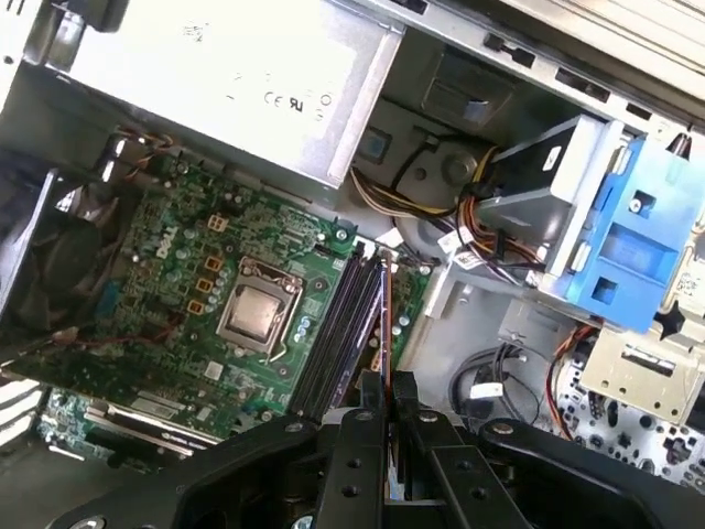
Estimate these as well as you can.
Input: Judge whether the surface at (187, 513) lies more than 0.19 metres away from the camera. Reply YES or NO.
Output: NO
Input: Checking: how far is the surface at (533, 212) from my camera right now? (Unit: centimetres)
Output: 24.9 centimetres
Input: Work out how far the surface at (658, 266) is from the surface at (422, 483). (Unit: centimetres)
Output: 17.5 centimetres
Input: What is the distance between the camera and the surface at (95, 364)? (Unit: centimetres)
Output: 30.8 centimetres
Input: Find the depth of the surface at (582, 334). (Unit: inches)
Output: 11.5 inches
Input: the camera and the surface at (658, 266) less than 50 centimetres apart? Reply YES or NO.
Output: YES
